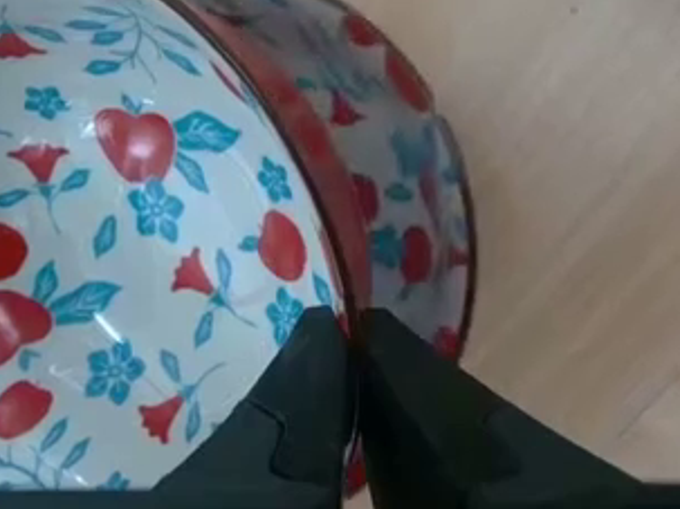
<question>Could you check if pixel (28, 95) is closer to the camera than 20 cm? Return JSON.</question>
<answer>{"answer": true}</answer>
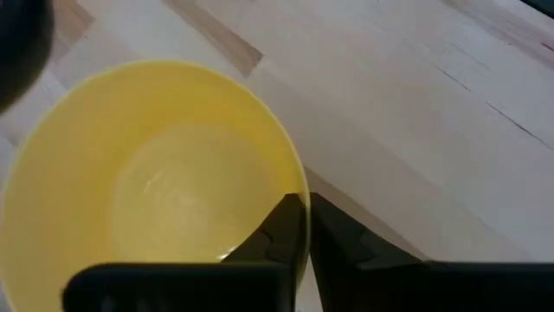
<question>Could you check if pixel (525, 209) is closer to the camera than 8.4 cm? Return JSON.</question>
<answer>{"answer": false}</answer>
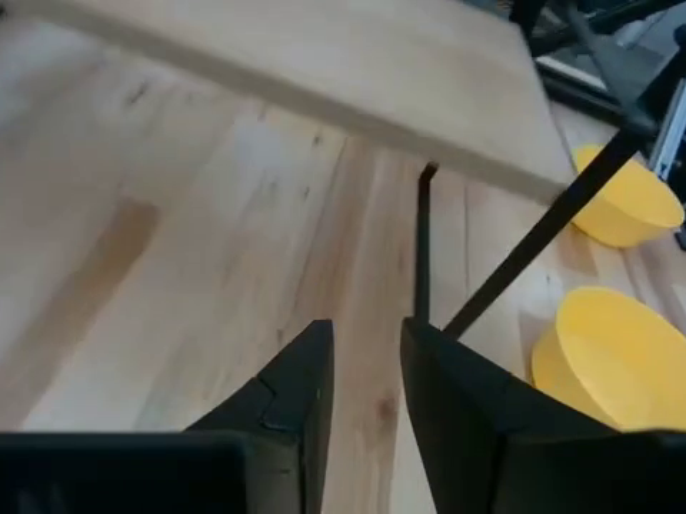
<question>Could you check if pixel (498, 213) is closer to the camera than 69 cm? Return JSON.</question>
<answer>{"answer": true}</answer>
